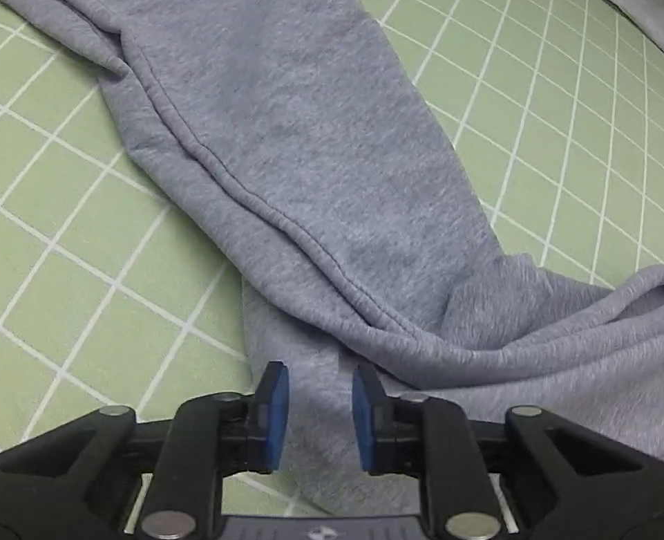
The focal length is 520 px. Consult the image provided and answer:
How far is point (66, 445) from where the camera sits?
0.260 feet

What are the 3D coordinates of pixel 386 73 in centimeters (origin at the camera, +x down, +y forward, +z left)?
(-10.9, 27.2, -3.1)

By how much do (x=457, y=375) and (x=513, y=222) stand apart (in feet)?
0.435

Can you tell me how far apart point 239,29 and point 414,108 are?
0.360 feet

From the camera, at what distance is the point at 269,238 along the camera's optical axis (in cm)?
21.2

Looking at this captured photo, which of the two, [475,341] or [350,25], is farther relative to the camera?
[350,25]

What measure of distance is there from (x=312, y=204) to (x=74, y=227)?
11.1cm

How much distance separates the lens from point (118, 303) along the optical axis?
0.210 meters

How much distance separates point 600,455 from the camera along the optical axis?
79mm

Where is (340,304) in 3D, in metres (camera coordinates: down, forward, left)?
(0.013, 0.198, -0.003)

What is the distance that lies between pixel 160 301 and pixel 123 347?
0.026 meters

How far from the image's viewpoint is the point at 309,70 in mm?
262

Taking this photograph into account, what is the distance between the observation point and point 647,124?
362mm

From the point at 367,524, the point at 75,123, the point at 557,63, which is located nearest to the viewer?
the point at 367,524

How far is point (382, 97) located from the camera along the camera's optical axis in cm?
26.7

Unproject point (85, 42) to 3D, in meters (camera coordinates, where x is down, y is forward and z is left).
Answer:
(-0.123, 0.239, 0.134)

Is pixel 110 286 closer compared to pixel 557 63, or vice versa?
pixel 110 286

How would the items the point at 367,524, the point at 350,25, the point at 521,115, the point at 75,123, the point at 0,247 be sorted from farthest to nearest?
1. the point at 521,115
2. the point at 350,25
3. the point at 75,123
4. the point at 0,247
5. the point at 367,524

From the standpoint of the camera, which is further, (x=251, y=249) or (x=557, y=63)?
(x=557, y=63)

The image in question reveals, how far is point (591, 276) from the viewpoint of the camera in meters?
0.284

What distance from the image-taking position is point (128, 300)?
0.212 m

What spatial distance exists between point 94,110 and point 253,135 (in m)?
0.087

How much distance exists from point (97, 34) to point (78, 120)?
55 millimetres
